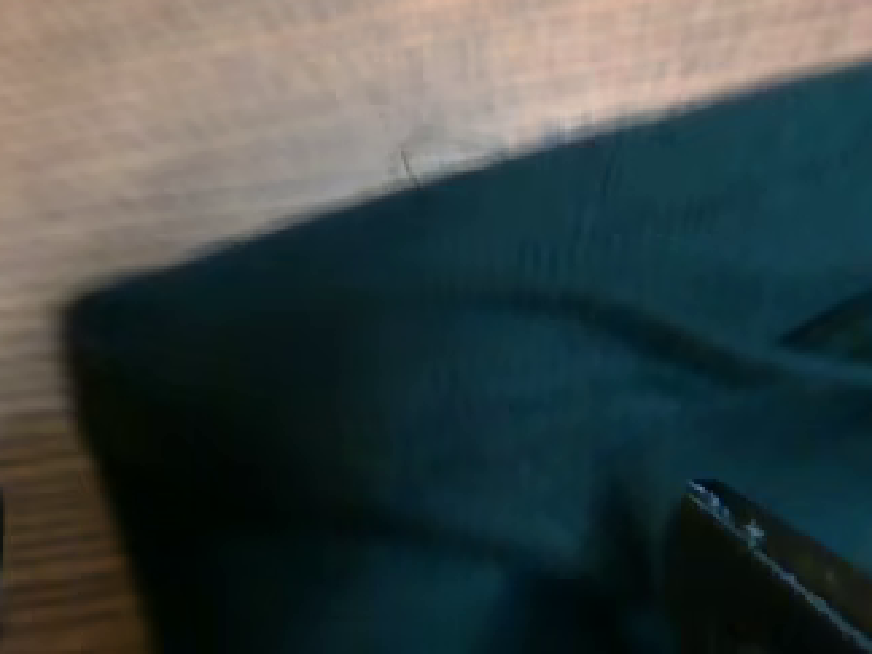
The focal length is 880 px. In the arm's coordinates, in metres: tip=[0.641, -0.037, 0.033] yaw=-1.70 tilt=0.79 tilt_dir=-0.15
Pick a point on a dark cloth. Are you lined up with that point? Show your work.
Dark cloth: pixel (824, 294)
Where the gripper would land if it went straight down: (326, 512)
Offset right in the image ≈ 0.076 m
Offset up in the image ≈ 0.032 m
Image right, in the arm's axes = (cos(yaw), sin(yaw)) = (cos(-1.70), sin(-1.70)) = (-0.129, -0.992)
Image up, in the arm's axes = (-sin(yaw), cos(yaw)) = (0.992, -0.129)
Move = offset right * image right + offset up * image up = 0.076 * (-0.129, -0.992) + 0.032 * (0.992, -0.129) = (0.022, -0.080) m
Goal = tip + move = (0.641, -0.037) + (0.022, -0.080) = (0.663, -0.117) m
Length of the move = sqrt(0.022^2 + (-0.080)^2) = 0.083 m
Lined up (within 0.02 m)? 0.083 >= 0.02, so no
